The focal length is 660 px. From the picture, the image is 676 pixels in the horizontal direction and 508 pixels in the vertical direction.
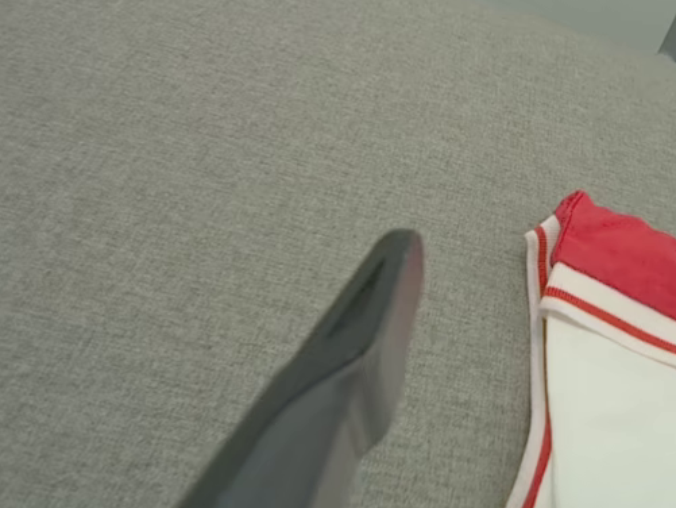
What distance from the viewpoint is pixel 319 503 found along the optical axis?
7.3cm

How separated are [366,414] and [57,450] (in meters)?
0.134

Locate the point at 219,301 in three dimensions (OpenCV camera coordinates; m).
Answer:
(-0.035, 0.014, 0.222)

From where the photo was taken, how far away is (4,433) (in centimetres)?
19.6

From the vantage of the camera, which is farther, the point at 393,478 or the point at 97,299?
the point at 97,299

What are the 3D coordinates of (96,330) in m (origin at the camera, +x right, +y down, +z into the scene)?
(-0.066, 0.021, 0.215)

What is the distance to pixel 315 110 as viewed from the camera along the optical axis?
0.289 metres

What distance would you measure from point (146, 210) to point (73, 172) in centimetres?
3.0

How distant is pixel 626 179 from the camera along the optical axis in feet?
0.919

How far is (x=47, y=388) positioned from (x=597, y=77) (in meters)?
0.294

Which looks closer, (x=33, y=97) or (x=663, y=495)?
(x=663, y=495)

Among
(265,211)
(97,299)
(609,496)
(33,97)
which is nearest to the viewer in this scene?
(609,496)

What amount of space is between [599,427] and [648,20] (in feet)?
1.983

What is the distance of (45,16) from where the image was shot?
0.318 metres

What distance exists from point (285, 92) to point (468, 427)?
0.545ft

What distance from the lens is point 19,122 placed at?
0.883 ft

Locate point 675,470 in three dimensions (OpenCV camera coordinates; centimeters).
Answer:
(10.0, 6.7, 18.2)

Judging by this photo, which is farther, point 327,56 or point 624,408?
point 327,56

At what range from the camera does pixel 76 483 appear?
0.189m

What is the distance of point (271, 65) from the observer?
12.10 inches

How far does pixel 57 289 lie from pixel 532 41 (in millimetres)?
278

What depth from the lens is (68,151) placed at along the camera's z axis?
26.0 centimetres

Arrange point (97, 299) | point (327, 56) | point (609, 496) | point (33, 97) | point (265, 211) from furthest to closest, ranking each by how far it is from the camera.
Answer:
point (327, 56)
point (33, 97)
point (265, 211)
point (97, 299)
point (609, 496)
